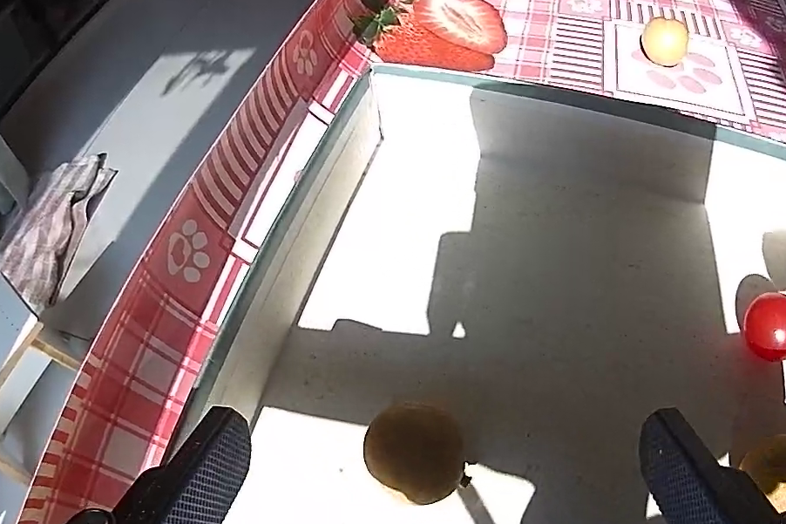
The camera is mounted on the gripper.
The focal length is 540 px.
<question>Sweeping the round brown fruit at (411, 450) closer to the red cherry tomato at (775, 323): fingers go on which side of the round brown fruit at (411, 450), right or left, in the camera view? Answer in JSON.</question>
<answer>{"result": "left"}</answer>
<question>Reading this photo right to left, which comes first, the round brown fruit at (411, 450) or the pale yellow fruit at (784, 466)? Answer in JSON.</question>
<answer>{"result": "the pale yellow fruit"}</answer>
<question>Which side of the photo is the red cherry tomato at (775, 323) on, left or right? Answer in JSON.</question>
<answer>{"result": "right"}</answer>
